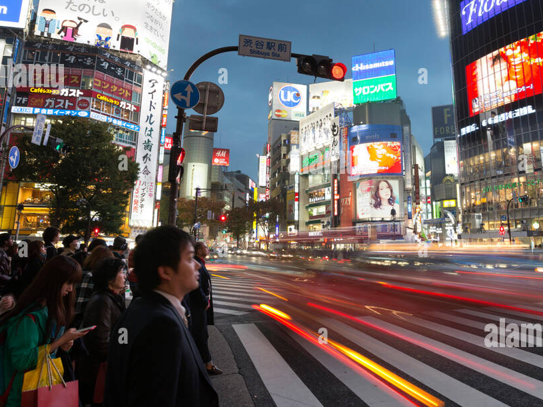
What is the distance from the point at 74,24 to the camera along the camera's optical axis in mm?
54080

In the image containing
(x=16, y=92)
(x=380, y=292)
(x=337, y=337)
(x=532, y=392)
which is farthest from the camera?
(x=16, y=92)

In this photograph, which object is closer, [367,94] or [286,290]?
[286,290]

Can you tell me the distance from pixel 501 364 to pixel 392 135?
66.1 metres

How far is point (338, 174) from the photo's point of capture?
75638 mm

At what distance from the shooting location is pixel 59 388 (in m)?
3.30

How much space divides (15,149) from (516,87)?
207 feet

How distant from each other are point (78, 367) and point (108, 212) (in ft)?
102

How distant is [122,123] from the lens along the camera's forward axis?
55768 millimetres

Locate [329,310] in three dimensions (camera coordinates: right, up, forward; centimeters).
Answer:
(171, -306, 1071)

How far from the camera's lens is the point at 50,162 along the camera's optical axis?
106 feet

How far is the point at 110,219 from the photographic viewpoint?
3401 cm

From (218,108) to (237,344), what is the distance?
510 cm

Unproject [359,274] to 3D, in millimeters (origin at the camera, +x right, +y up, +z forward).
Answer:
(4996, -3988, 20599)

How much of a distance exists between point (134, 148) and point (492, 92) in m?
56.7

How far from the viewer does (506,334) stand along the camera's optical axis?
277 inches

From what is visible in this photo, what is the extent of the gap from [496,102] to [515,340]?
2453 inches

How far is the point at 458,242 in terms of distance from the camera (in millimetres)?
55730

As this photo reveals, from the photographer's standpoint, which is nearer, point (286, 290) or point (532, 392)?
point (532, 392)

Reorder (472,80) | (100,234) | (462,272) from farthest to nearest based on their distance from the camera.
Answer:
1. (472,80)
2. (100,234)
3. (462,272)

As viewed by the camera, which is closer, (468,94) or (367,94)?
(468,94)

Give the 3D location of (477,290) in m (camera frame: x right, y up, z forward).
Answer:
(7.60, -3.23, 12.97)

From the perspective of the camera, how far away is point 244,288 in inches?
635
